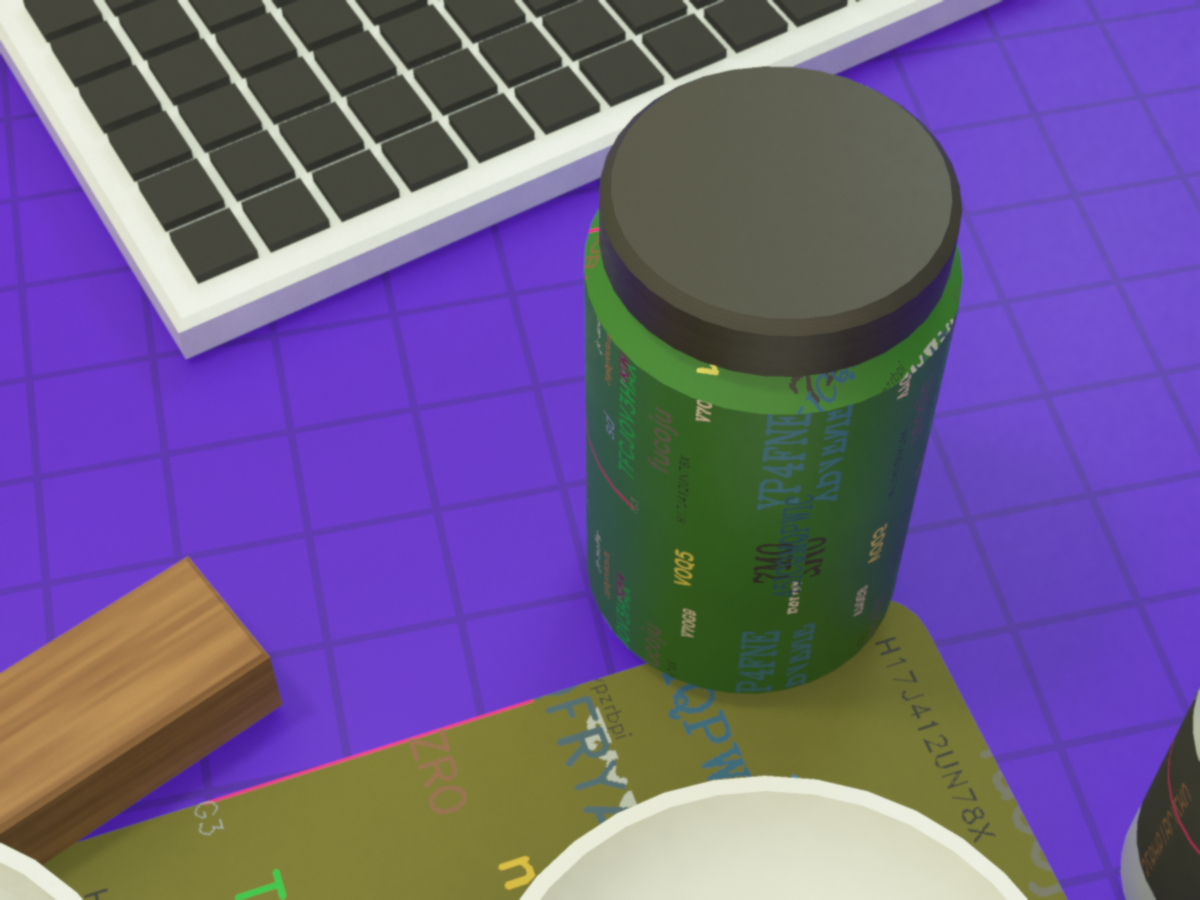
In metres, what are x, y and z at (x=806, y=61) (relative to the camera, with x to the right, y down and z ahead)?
(0.054, -0.101, 0.526)

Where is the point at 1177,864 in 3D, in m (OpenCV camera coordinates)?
(0.107, 0.077, 0.374)

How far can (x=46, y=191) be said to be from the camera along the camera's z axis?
20.26 inches

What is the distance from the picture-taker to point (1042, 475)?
0.46 meters

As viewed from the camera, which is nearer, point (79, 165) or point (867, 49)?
point (79, 165)

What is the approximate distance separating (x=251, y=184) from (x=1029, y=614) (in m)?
0.21

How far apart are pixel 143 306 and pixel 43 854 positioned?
14.6 cm

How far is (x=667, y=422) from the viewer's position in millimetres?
355

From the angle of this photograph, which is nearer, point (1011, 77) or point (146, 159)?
point (146, 159)

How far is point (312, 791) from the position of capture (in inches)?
16.42

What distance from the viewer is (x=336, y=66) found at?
517 millimetres

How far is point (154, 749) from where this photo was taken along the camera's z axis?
405 mm

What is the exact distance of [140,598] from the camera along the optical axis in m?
0.42

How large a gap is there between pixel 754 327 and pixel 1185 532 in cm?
16.9

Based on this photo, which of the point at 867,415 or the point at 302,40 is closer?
the point at 867,415

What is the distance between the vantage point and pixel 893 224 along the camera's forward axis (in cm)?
34.1

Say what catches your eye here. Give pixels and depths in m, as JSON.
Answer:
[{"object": "jar", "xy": [762, 370], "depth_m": 0.338}]

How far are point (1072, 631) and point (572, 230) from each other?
160 millimetres
